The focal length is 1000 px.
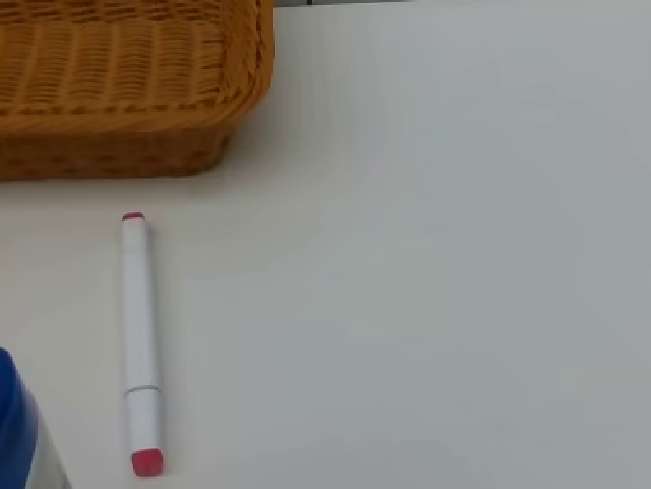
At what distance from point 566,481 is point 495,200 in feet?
0.555

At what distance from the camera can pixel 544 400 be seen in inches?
17.32

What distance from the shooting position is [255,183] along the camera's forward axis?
54.1 cm

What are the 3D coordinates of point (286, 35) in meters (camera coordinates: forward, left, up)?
(0.639, 0.024, 0.132)

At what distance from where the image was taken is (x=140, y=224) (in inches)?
19.91

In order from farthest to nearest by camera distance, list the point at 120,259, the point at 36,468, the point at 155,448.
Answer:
the point at 120,259 → the point at 155,448 → the point at 36,468

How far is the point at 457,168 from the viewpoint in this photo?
54.8 cm

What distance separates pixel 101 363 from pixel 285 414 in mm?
89

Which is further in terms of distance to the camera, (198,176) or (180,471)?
(198,176)

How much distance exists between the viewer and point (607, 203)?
1.729 feet

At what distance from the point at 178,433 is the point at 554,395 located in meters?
0.166

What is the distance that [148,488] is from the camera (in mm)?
413

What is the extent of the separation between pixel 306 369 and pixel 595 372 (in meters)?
0.131

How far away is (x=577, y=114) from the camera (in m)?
0.580

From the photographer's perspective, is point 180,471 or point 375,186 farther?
point 375,186

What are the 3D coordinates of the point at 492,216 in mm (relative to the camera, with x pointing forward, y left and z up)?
(522, -87, 15)

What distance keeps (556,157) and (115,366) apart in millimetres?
264

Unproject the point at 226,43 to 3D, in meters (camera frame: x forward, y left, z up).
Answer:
(0.621, 0.061, 0.123)

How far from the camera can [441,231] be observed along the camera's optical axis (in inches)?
20.25

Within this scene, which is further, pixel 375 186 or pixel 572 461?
pixel 375 186

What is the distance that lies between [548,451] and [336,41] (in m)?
0.315

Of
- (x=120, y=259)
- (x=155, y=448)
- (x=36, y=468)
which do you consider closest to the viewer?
(x=36, y=468)

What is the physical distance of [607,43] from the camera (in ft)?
2.064
